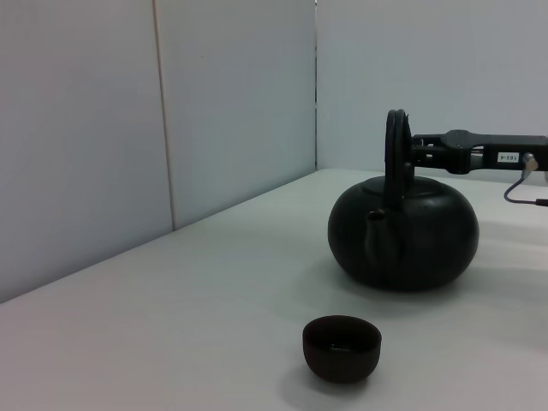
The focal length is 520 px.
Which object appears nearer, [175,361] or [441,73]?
[175,361]

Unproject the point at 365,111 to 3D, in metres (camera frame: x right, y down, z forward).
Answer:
(0.170, -0.168, 0.916)

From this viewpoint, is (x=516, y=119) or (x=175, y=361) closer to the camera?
(x=175, y=361)

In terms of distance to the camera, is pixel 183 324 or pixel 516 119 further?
pixel 516 119

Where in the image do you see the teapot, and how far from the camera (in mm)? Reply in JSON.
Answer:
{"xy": [403, 235], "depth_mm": 426}

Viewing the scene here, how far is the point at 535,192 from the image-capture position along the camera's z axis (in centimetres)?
76.8

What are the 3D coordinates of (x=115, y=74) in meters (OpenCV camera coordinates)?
(-0.160, -0.139, 0.549)

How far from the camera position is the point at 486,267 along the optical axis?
1.669 ft

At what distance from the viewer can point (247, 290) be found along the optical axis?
48.0cm

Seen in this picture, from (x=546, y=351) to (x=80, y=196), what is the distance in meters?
0.43

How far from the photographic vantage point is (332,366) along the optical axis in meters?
0.32

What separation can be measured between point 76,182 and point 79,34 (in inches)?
5.65

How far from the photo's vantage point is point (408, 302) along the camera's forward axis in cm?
44.3

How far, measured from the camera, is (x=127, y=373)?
360 millimetres

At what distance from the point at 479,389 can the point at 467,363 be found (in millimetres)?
29

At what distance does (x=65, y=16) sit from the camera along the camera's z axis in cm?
49.0

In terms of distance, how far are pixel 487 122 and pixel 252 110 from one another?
14.60 inches

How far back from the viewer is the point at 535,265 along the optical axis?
51.1 cm
